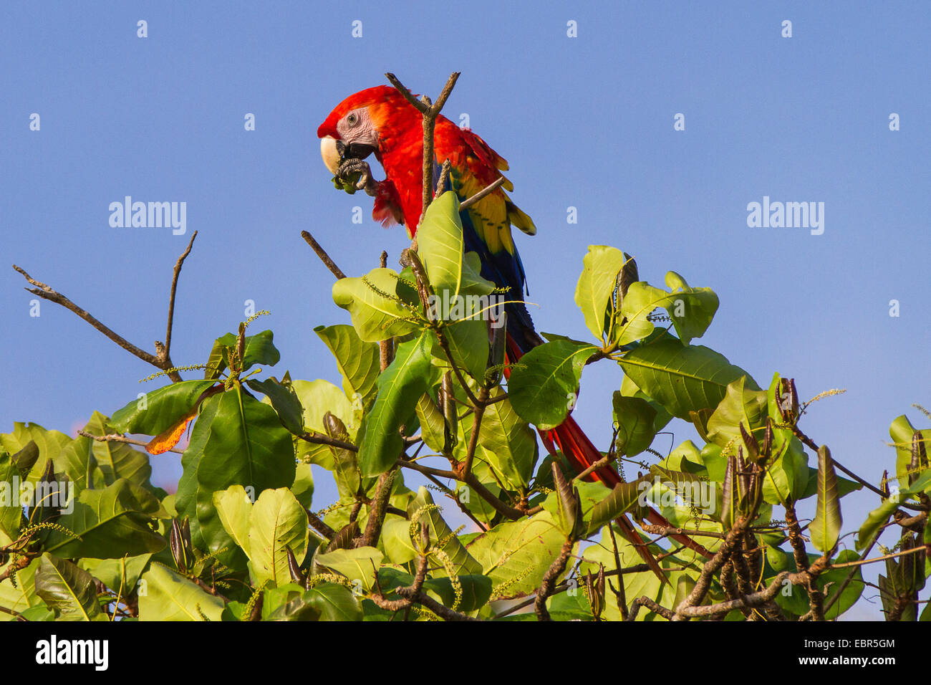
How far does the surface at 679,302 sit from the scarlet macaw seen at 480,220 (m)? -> approximately 0.710 m
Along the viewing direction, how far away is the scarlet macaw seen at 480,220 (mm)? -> approximately 1283 mm
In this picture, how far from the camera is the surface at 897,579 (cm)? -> approximately 57.0 cm
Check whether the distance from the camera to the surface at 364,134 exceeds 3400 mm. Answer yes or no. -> no
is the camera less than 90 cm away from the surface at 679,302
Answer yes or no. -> yes
